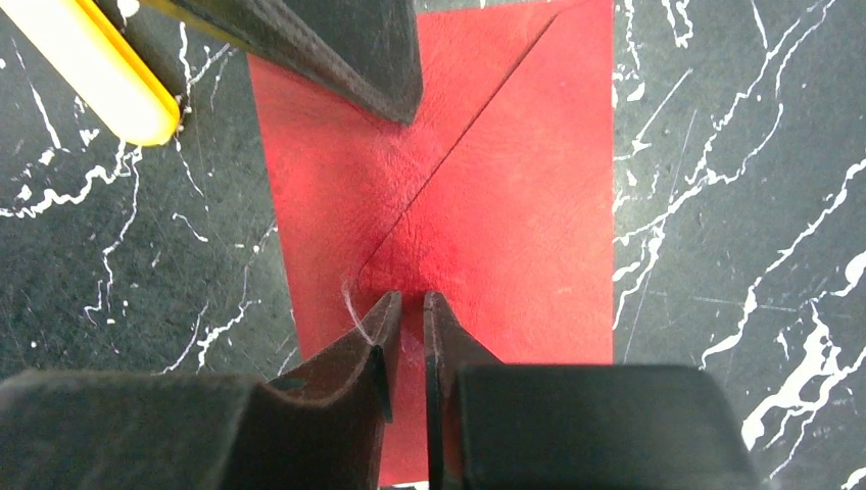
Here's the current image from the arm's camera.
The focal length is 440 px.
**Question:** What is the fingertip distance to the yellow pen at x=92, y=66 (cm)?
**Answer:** Around 11.2 cm to the yellow pen at x=92, y=66.

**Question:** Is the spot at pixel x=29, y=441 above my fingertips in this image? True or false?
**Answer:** False.

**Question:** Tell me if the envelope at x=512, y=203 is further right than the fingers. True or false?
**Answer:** True

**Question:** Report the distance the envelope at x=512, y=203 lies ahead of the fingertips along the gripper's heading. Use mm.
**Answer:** 21 mm.

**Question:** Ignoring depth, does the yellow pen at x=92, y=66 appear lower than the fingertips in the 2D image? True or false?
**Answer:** False.

